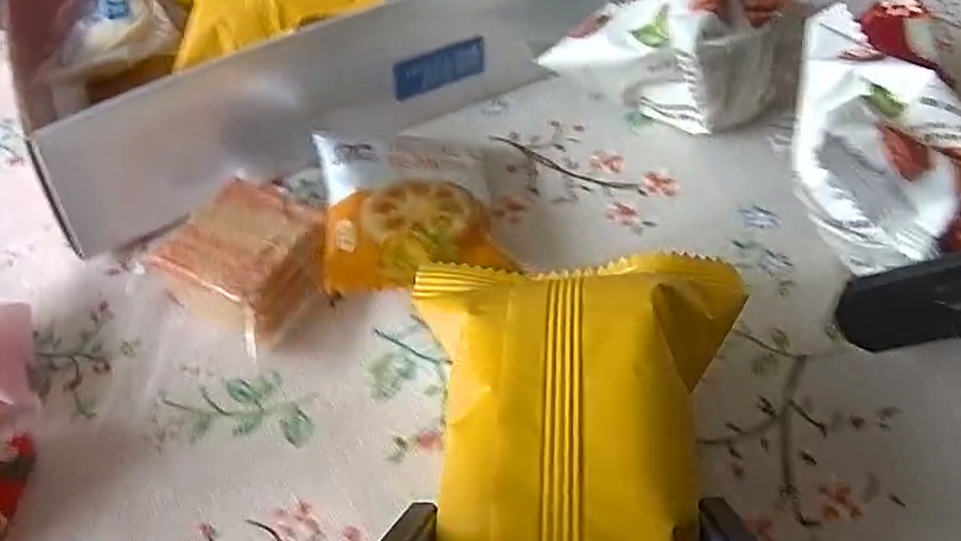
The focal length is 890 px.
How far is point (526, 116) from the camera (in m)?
0.28
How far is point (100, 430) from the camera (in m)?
0.20
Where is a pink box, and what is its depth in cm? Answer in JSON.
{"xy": [121, 170], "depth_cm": 22.5}
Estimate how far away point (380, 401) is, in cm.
20.7
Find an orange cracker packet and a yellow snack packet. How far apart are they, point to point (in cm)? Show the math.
Orange cracker packet: pixel (405, 202), depth ≈ 21.9 cm
Yellow snack packet: pixel (570, 459), depth ≈ 13.7 cm
Offset across the image ≈ 6.5 cm
Depth offset = 21.9 - 13.7 = 8.2 cm
Total distance = √(offset across the image² + depth offset²) = √(6.5² + 8.2²) = 10.5 cm
